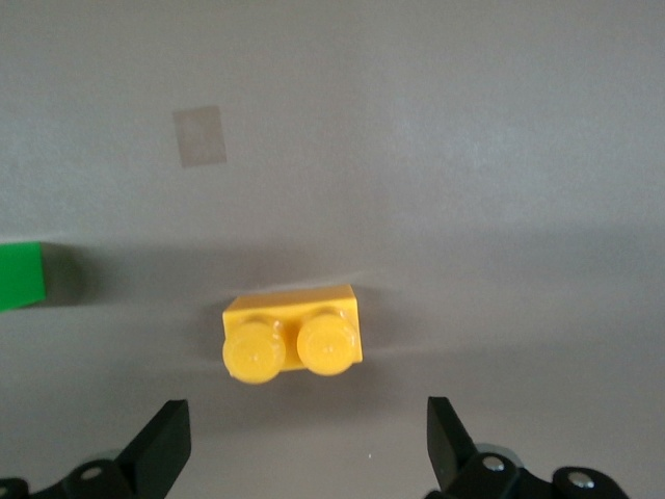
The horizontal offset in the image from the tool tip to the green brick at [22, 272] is 5.7 inches to the left.
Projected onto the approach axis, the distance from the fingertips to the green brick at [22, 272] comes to 1.4 inches.
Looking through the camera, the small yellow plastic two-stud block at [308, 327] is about 7.0 inches away.
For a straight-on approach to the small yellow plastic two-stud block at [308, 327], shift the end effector 0.1 inches to the left and 1.1 inches up.
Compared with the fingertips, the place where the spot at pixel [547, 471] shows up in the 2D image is lower.
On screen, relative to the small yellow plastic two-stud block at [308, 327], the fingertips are lower.
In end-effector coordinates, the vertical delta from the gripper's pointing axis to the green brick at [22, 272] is 2.0 inches up.
